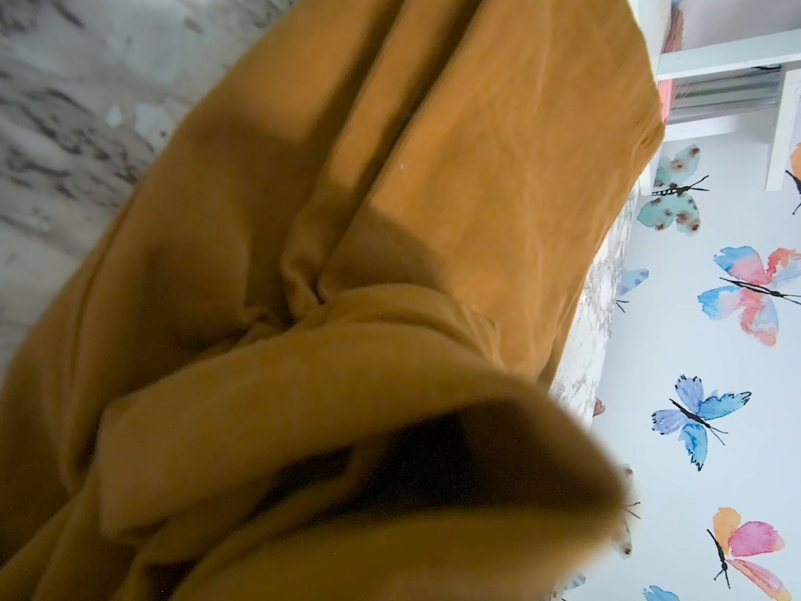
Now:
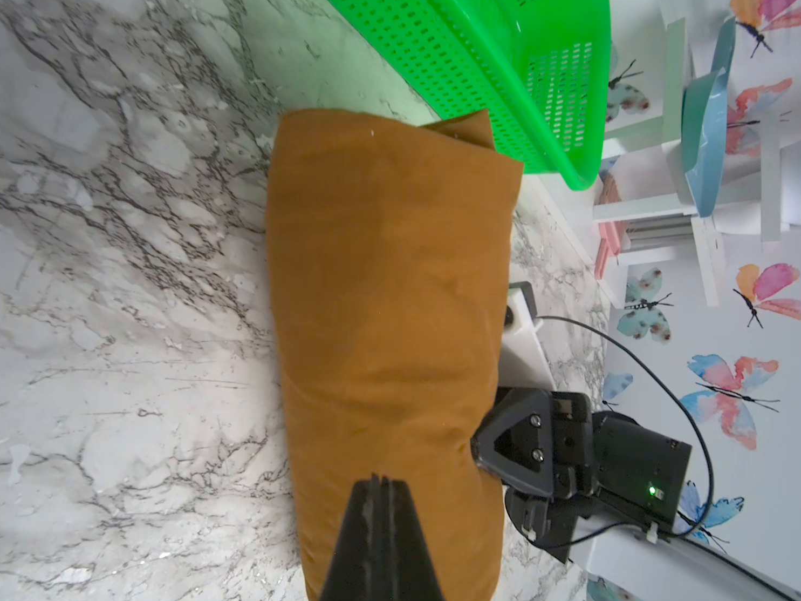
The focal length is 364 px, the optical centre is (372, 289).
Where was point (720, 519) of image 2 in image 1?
[723, 412]
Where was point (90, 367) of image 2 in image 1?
out of view
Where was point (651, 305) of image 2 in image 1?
[682, 190]
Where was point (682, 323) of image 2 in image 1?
[715, 212]
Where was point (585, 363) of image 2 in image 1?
[614, 261]
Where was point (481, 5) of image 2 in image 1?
out of view
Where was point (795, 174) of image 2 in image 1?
out of view
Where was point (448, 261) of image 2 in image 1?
moved
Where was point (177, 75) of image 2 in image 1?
out of view
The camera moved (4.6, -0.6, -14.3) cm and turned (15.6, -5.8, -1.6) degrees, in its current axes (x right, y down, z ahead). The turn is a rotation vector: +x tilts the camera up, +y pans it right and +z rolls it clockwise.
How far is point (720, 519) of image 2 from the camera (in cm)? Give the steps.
In image 1: (723, 412)
Lens distortion: small, but non-square pixels can throw off triangulation
Estimated depth ~ 61.4 cm
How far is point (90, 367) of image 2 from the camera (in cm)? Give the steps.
In image 1: out of view, so can't triangulate
Estimated depth ~ 17.3 cm
